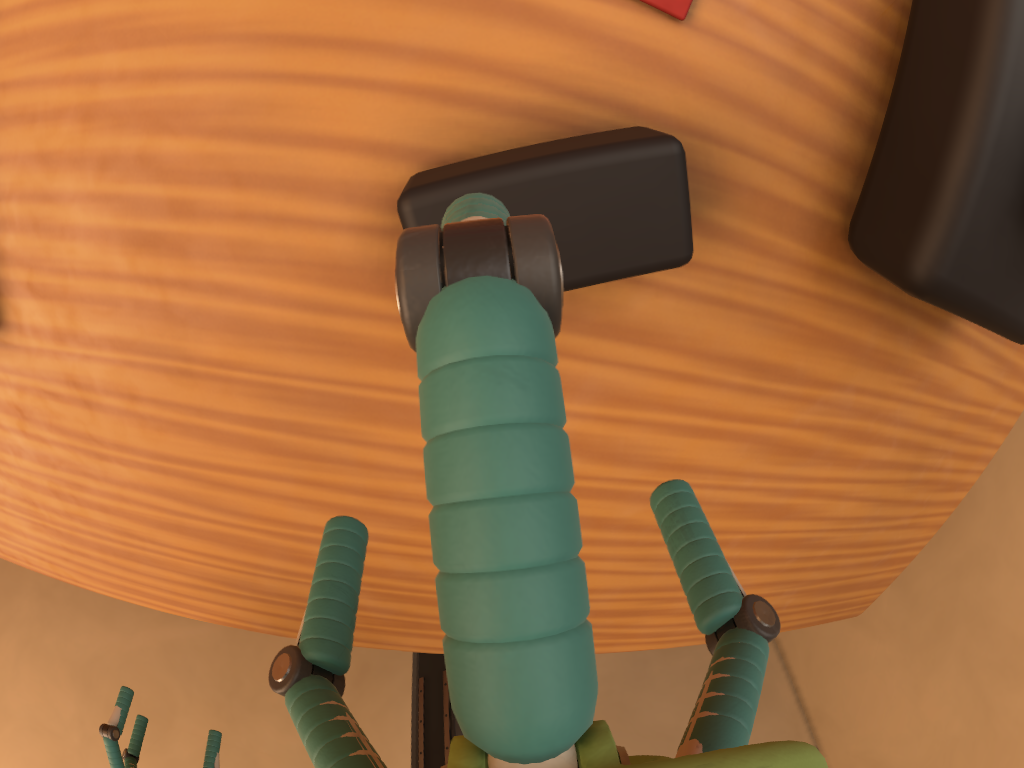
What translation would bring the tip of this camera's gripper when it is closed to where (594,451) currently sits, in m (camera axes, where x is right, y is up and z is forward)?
(0.058, -0.030, 0.197)

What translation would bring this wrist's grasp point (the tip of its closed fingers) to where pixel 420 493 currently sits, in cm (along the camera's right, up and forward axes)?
(-6.0, -6.0, 20.5)

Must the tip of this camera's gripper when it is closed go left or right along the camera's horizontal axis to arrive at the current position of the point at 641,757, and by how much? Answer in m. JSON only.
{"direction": "right", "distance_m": 0.020}

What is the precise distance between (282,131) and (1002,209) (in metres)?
0.366

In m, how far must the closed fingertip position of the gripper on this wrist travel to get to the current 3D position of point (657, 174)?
0.126

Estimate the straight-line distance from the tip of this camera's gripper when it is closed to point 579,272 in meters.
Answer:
0.100

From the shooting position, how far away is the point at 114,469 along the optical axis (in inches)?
12.04

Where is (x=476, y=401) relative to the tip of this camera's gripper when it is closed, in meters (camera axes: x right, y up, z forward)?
(0.000, 0.013, -0.090)

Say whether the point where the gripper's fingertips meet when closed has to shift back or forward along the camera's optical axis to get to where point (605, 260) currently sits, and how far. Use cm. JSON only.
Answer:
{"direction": "forward", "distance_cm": 7.1}

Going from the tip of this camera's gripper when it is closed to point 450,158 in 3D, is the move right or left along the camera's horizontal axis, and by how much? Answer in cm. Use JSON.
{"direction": "left", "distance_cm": 2.6}

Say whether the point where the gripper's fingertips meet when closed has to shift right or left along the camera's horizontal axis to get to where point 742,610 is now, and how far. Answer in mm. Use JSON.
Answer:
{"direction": "right", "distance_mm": 59}

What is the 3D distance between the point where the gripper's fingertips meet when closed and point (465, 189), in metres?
0.103

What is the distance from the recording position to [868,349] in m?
0.304

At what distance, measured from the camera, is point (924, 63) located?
0.163 metres

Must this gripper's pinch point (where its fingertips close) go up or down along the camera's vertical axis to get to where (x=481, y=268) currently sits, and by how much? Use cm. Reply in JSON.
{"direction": "up", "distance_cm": 2.6}

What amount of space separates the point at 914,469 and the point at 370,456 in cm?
50.6

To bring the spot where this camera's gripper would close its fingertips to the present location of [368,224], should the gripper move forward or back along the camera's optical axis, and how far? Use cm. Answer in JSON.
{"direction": "forward", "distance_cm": 10.1}

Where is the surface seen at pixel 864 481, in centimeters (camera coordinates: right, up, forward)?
(33.1, -9.2, 38.9)

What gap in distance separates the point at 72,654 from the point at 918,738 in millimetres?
3133

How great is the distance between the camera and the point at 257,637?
1.595 metres
